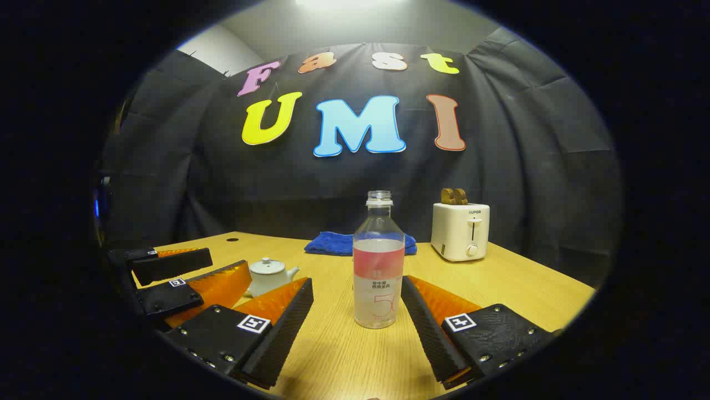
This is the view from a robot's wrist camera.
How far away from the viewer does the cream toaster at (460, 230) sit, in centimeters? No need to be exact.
38 cm

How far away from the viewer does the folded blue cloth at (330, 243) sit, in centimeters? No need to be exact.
56 cm

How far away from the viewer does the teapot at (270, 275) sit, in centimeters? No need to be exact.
22 cm

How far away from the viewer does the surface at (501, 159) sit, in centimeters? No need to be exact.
57 cm

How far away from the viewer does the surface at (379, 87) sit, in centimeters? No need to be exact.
64 cm

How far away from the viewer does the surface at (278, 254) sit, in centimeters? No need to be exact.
51 cm

